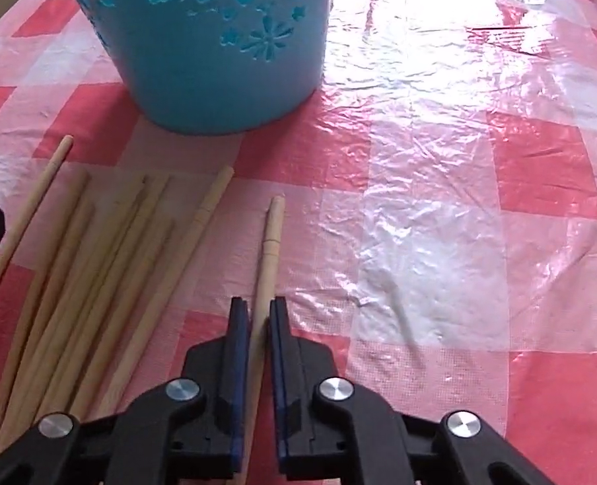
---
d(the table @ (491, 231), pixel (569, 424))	7.9 centimeters
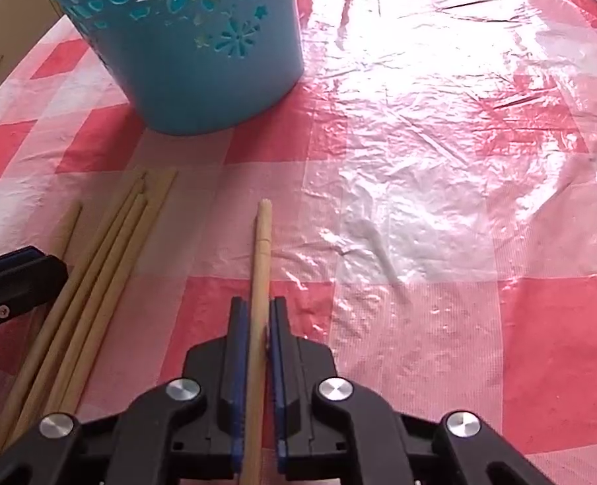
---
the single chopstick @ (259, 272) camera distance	14.2 centimeters
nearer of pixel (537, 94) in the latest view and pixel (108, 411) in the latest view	Pixel (108, 411) in the latest view
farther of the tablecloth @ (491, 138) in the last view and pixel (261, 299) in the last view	The tablecloth @ (491, 138) in the last view
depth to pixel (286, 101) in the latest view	19.6 centimeters
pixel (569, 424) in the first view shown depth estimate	10.6 centimeters
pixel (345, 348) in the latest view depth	12.4 centimeters
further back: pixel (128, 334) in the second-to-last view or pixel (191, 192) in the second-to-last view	Pixel (191, 192) in the second-to-last view
